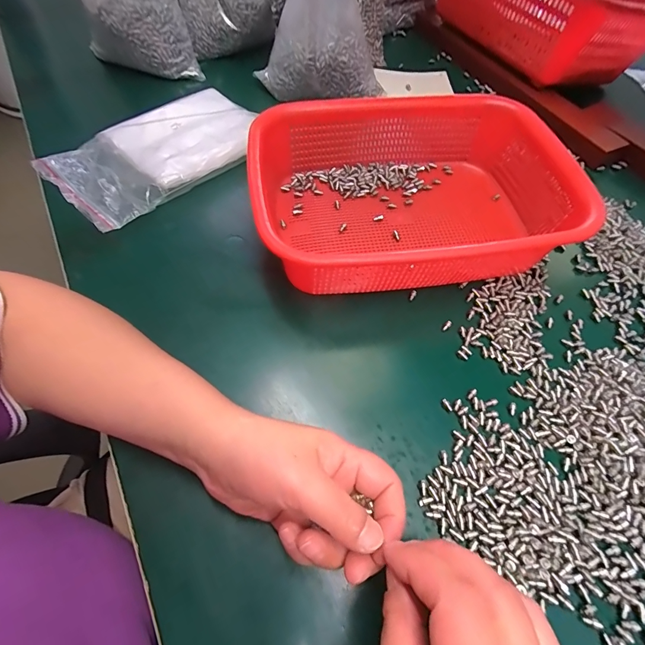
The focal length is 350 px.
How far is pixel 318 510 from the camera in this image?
6.81 inches

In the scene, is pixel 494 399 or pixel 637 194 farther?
pixel 637 194

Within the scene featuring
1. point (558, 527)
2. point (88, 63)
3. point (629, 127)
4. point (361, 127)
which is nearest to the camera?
point (558, 527)

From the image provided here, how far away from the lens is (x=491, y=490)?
239mm

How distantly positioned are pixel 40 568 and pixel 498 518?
279 mm

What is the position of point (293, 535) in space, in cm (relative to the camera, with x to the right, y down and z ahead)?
(-1.6, 11.5, 18.8)

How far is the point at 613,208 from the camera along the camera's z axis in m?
0.377

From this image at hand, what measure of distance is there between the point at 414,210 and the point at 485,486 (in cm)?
26.4

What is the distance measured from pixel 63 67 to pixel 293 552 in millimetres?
723

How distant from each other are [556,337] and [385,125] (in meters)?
0.267

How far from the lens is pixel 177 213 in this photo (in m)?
0.372

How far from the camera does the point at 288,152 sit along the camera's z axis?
36.3 centimetres

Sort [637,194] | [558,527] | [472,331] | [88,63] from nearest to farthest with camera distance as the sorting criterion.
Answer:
[558,527] → [472,331] → [637,194] → [88,63]

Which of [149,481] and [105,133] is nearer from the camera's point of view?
[149,481]

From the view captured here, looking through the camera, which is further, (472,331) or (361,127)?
(361,127)

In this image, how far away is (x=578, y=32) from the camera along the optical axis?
391mm

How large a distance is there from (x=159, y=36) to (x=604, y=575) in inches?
27.19

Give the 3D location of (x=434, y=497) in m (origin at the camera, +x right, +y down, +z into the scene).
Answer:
(0.076, 0.119, 0.236)

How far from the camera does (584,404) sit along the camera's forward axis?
10.46 inches

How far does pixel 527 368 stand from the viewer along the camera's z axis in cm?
28.5

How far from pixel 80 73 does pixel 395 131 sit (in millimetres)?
523

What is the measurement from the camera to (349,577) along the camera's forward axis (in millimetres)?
178

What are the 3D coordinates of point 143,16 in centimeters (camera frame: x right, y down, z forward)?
(-21.7, -37.2, 42.3)
